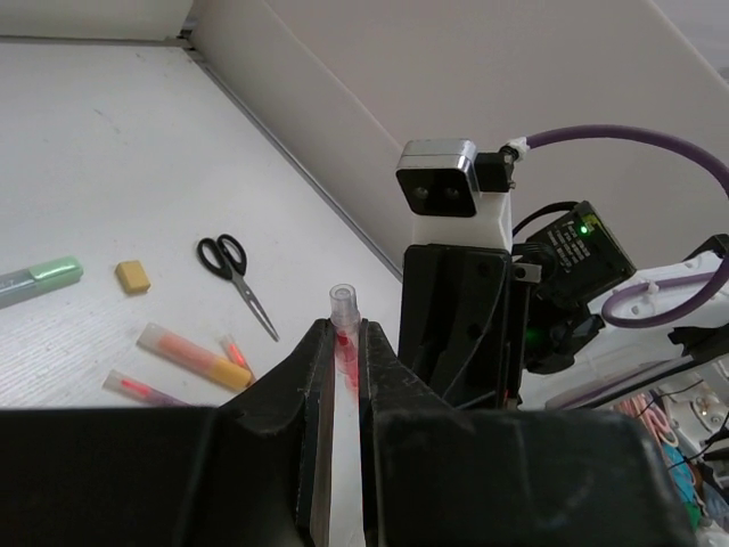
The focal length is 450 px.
1. How far away from the viewer does pixel column 666, row 287 sit? Report lengths in millimeters. Format: JSON
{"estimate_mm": 398}
2. From this vantage point, how far off is pixel column 280, row 35? Report lengths in millimeters. Format: JSON
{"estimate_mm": 780}
3. Which has the larger distance to the camera, pixel column 587, row 197 or pixel column 559, row 241? Format: JSON
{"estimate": "pixel column 587, row 197"}
4. What distance is pixel column 172, row 398 from the camera at? Report lengths in millimeters. Format: JSON
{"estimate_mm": 427}
5. How far apart, point to point, are pixel column 666, row 287 and pixel column 526, row 356? Report lengths in millimeters. Format: JSON
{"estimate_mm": 162}
6. Would you say pixel column 526, row 356 or pixel column 680, row 130 is farther from the camera? Format: JSON
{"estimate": "pixel column 680, row 130"}
